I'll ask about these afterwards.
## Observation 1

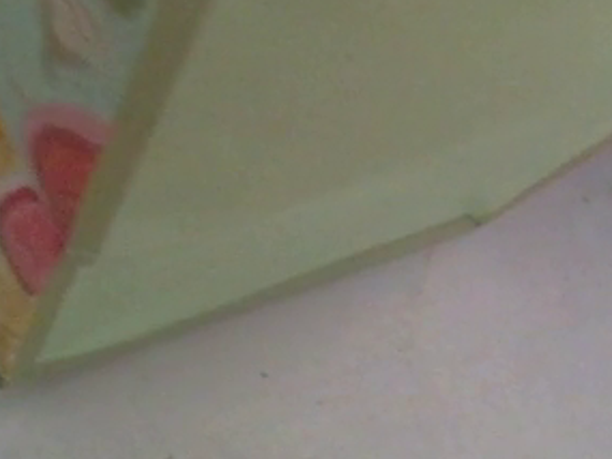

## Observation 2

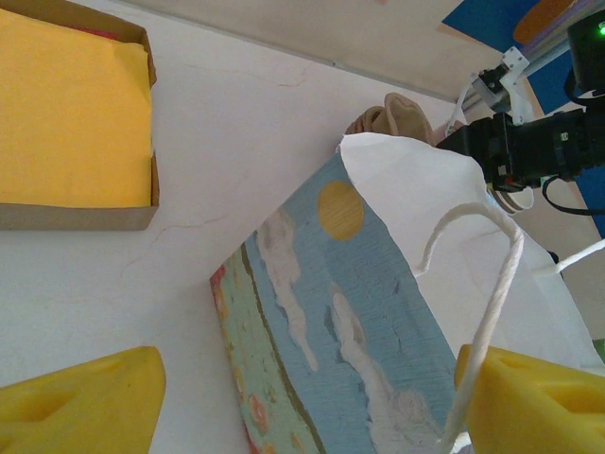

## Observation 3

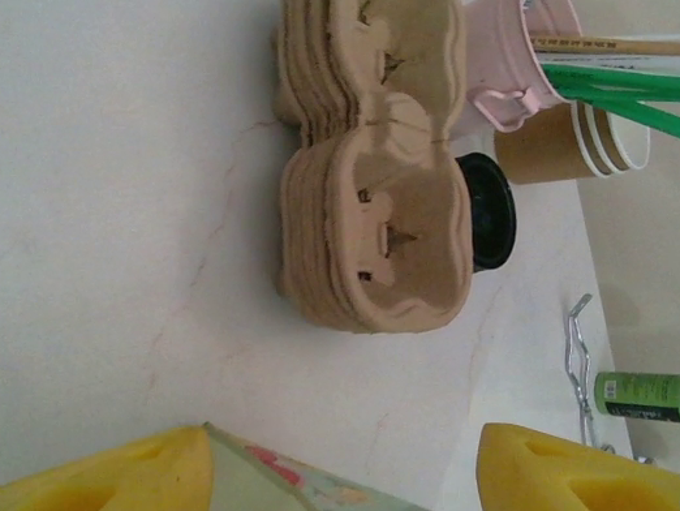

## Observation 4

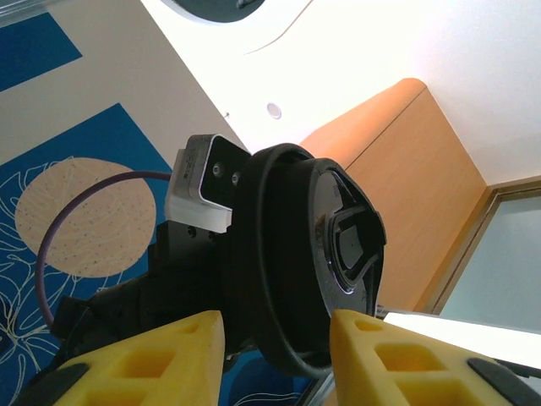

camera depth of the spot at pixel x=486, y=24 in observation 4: 1.196 meters
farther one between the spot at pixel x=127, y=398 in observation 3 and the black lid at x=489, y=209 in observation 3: the black lid at x=489, y=209 in observation 3
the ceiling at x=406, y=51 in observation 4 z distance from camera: 1.473 meters
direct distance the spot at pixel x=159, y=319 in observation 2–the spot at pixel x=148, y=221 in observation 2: 0.092 meters
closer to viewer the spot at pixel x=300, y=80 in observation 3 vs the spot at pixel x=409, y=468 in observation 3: the spot at pixel x=300, y=80 in observation 3
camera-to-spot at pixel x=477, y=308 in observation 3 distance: 0.444 meters
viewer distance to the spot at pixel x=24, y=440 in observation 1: 0.153 meters
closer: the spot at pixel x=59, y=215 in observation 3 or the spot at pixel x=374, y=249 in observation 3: the spot at pixel x=59, y=215 in observation 3
